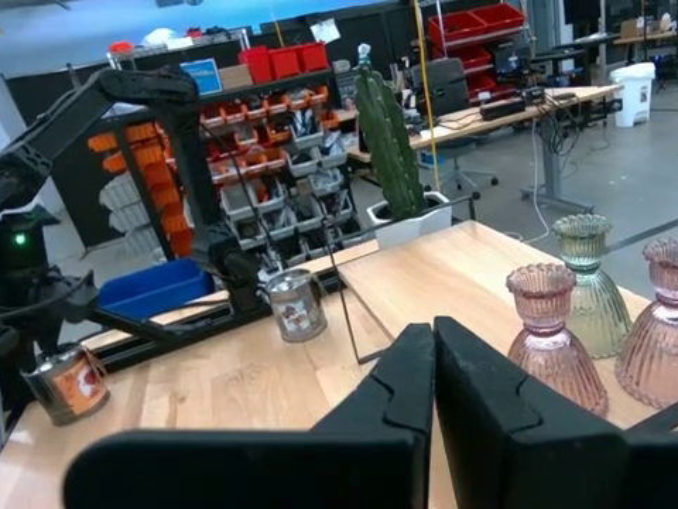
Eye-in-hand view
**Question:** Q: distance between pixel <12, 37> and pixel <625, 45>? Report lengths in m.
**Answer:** 5.75

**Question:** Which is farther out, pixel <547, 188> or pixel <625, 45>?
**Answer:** pixel <625, 45>

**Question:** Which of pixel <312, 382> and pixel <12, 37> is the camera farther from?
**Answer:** pixel <12, 37>

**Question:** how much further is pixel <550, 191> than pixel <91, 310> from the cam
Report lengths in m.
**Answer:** 2.29

